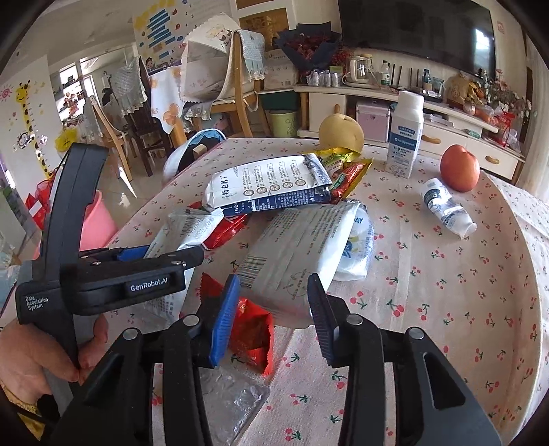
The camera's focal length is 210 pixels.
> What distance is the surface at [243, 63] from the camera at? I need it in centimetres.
It's 99.4 centimetres away.
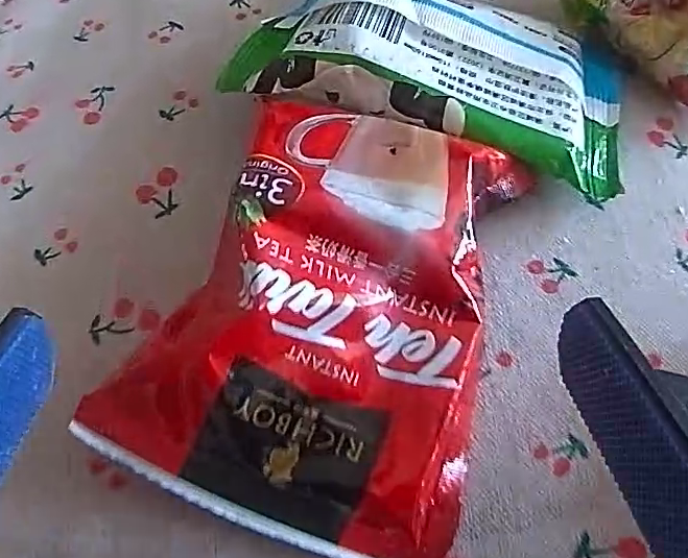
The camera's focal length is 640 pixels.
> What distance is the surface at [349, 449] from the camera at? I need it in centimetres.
It's 12.8 centimetres away.
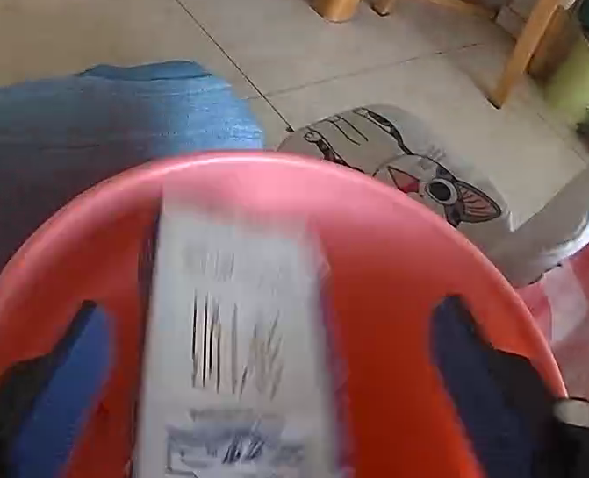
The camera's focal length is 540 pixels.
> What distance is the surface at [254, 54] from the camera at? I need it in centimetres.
It's 110.4 centimetres away.
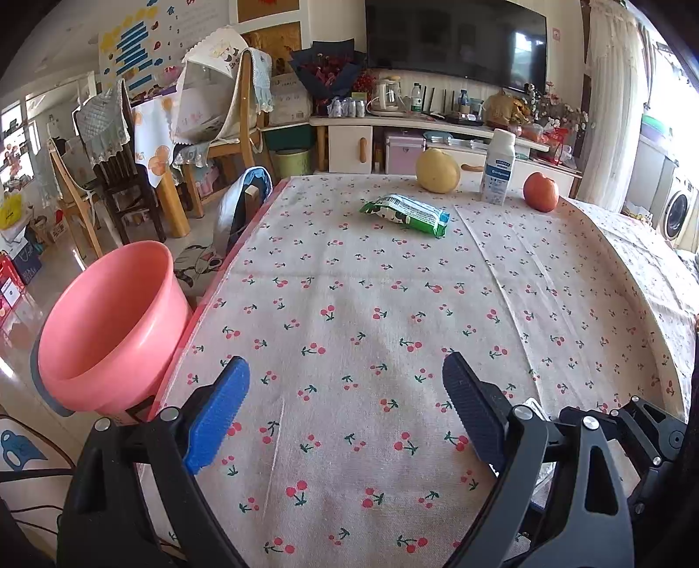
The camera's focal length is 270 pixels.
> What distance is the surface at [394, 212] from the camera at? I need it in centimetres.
It's 33.6 centimetres away.
